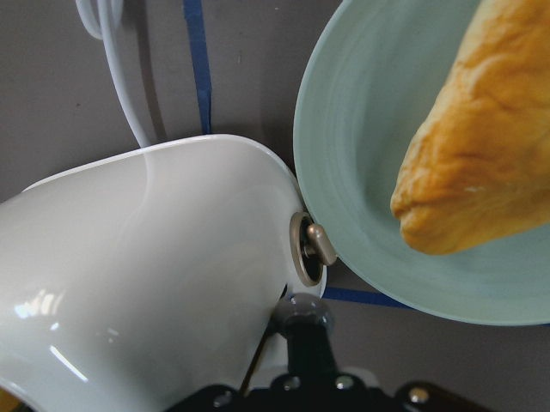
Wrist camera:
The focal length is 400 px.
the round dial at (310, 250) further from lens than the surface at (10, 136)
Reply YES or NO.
NO
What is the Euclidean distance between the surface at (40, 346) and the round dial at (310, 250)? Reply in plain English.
I'd say 12.5 cm.
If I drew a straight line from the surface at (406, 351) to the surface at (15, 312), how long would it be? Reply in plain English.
About 24.2 cm.
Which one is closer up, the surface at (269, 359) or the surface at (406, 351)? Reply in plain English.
Going with the surface at (269, 359).
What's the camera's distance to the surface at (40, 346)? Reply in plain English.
Somewhere near 11.1 cm.
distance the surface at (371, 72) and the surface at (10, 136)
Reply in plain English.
It's about 26.1 cm.
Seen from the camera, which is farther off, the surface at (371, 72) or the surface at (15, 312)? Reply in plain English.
The surface at (371, 72) sits farther back.
